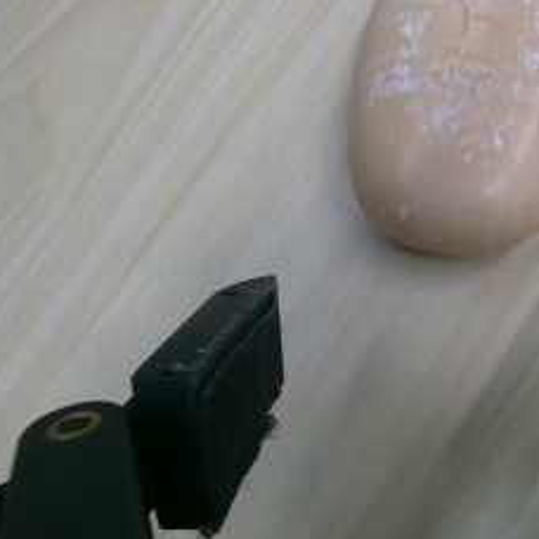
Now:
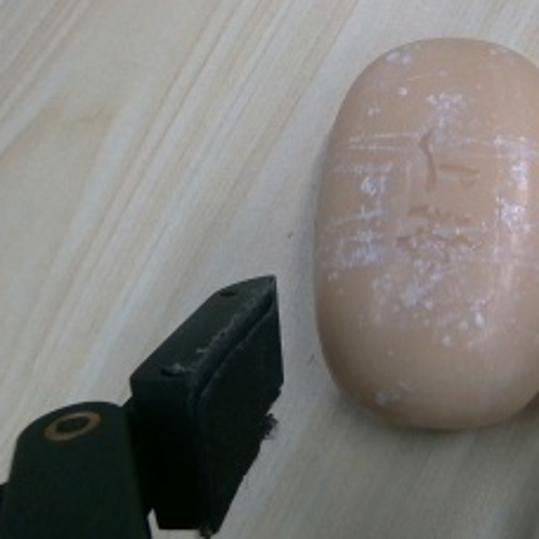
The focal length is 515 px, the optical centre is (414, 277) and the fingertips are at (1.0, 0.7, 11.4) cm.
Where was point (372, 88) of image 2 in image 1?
out of view
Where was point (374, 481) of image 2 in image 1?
[386, 309]
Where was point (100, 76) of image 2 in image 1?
out of view
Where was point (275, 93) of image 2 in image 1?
out of view
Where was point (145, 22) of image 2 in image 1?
out of view
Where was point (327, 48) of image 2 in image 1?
out of view
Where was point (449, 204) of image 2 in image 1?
[479, 47]
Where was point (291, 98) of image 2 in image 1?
out of view
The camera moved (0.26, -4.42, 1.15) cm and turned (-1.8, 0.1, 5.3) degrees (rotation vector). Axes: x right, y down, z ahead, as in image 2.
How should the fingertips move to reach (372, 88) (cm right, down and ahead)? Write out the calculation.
In image 1: out of view, so can't triangulate
Depth ~ 11.9 cm
Right of the camera = (x - centre x) * depth / focal length = (372 - 414) * 11.9 / 515 = -1.0 cm
Down from the camera = (y - centre y) * depth / focal length = (88 - 277) * 11.9 / 515 = -4.4 cm
From the fingertips = (right, down, depth) - fingertips = (-1.0, -4.4, 11.9) - (1.0, 0.7, 11.4) = (-2.0, -5.1, 0.5) cm
Would closing now pinch that exact spot? no
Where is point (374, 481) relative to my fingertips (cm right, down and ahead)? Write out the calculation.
In image 1: (386, 309)
Lens distortion: small
With the camera's turn undone = (386, 309) rotated by (1.8, -0.1, -5.3) degrees = (387, 295)
Disparity in y = 295 - 481 = -186 px
Pixels from centre = 295 - 277 = 18 px
Depth = (focal length * move down - pixels from centre * move ahead) / disparity = (515 * (-4.42) - 18 * 1.15) / (-186) = (-2276.3 - 20.7) / (-186) = -2297 / (-186) = 12.3 cm
Right of the camera = (x - centre x) * depth / focal length = (374 - 414) * 12.3 / 515 = -1.0 cm
Down from the camera = (y - centre y) * depth / focal length = (481 - 277) * 12.3 / 515 = 4.9 cm
From the fingertips = (right, down, depth) - fingertips = (-1.0, 4.9, 12.3) - (1.0, 0.7, 11.4) = (-2.0, 4.2, 0.9) cm
Would closing now pinch that exact spot? no
